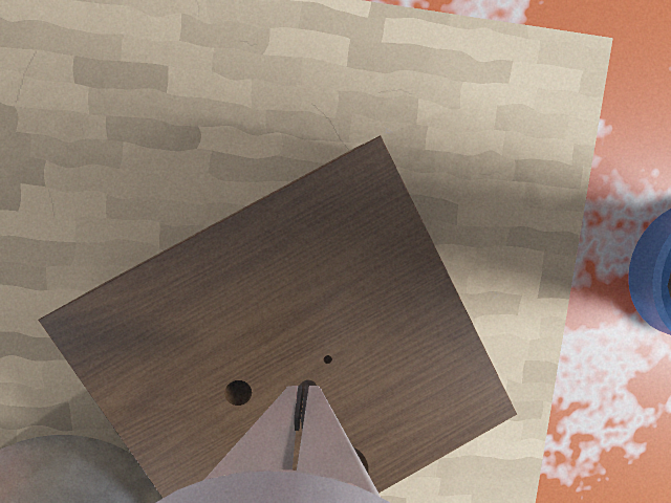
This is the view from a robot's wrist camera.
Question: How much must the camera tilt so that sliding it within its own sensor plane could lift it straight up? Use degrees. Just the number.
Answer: 79

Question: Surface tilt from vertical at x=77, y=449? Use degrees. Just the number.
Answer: 16

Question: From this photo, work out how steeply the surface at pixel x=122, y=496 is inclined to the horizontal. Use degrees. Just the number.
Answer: 76

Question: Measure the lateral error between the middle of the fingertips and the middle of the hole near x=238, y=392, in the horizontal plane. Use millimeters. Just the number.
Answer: 32

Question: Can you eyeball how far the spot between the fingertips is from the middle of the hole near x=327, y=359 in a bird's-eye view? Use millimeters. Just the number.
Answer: 13

